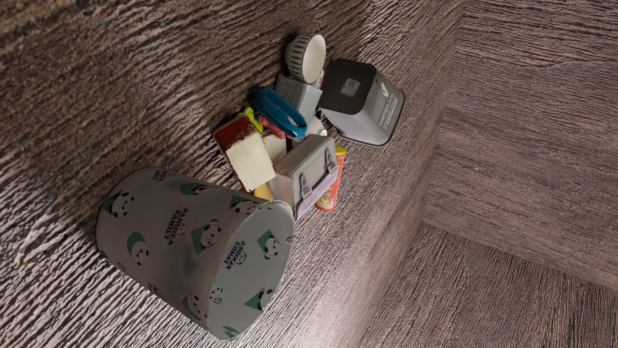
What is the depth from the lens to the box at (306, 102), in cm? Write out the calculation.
Edges: (322, 69), (324, 135)
Real size parallel to the image plane: about 17.0 cm
Size in the image = sqrt((324 - 322)^2 + (135 - 69)^2) = 66 px
Focal length: about 440 px
Distance from the camera = focal length * real size / size in the image = 440 * 17.0 / 66 = 113.3 cm
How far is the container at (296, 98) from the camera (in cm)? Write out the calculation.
Edges: (274, 87), (318, 102)
Real size parallel to the image plane: about 11.0 cm
Size in the image = sqrt((318 - 274)^2 + (102 - 87)^2) = 46 px
Distance from the camera = focal length * real size / size in the image = 440 * 11.0 / 46 = 105.2 cm
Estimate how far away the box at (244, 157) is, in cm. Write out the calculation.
Edges: (227, 121), (263, 184)
Real size parallel to the image plane: about 15.1 cm
Size in the image = sqrt((263 - 227)^2 + (184 - 121)^2) = 73 px
Distance from the camera = focal length * real size / size in the image = 440 * 15.1 / 73 = 91.0 cm
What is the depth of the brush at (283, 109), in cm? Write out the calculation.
Edges: (254, 90), (304, 134)
Real size parallel to the image plane: about 14.4 cm
Size in the image = sqrt((304 - 254)^2 + (134 - 90)^2) = 67 px
Distance from the camera = focal length * real size / size in the image = 440 * 14.4 / 67 = 94.6 cm
